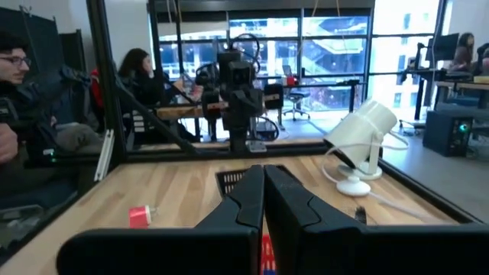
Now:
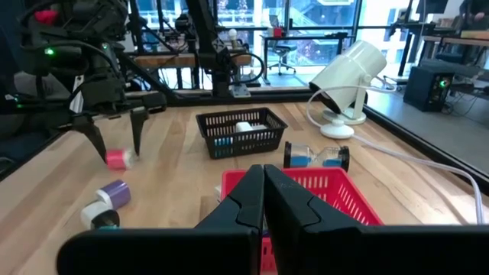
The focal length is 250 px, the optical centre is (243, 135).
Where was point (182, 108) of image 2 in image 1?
[201, 162]
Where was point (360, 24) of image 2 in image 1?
[371, 70]
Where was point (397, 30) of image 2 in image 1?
[409, 75]
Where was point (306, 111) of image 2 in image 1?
[321, 166]
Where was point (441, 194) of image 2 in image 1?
hidden
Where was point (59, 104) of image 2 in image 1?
[88, 159]
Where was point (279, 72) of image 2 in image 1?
[293, 118]
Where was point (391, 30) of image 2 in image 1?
[402, 77]
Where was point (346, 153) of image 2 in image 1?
[363, 214]
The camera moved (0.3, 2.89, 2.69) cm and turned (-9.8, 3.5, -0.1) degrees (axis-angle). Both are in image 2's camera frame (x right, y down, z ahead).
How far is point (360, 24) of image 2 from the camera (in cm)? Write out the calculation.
Match in image 1: (371, 70)
Lens distortion: small
With the camera's turn undone = (371, 70) rotated by (9.8, -3.5, 0.1) degrees = (359, 25)
Disparity in x = 359 − 360 = -1 px, too small to triangulate
Depth ≈ 392.4 cm
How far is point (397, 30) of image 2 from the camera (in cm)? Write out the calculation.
Match in image 1: (409, 75)
Lens distortion: small
With the camera's turn undone = (409, 75) rotated by (9.8, -3.5, 0.1) degrees = (397, 31)
Disparity in y = 31 − 30 = 1 px, too small to triangulate
Depth ≈ 355.6 cm
